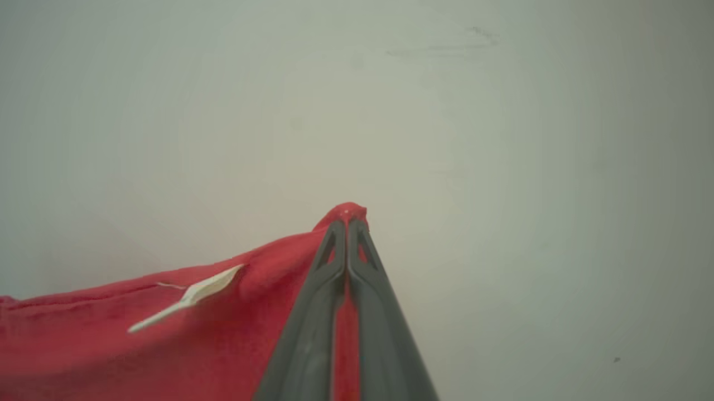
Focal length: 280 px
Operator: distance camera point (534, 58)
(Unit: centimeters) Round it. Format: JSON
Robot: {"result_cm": 27}
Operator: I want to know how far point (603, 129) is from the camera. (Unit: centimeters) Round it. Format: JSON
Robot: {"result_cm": 27}
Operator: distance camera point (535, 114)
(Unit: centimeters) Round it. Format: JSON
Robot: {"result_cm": 28}
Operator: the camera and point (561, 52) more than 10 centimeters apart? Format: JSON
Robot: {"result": true}
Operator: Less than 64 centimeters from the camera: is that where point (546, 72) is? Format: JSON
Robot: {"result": true}
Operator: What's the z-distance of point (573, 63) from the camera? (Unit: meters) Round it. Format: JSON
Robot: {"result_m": 0.26}
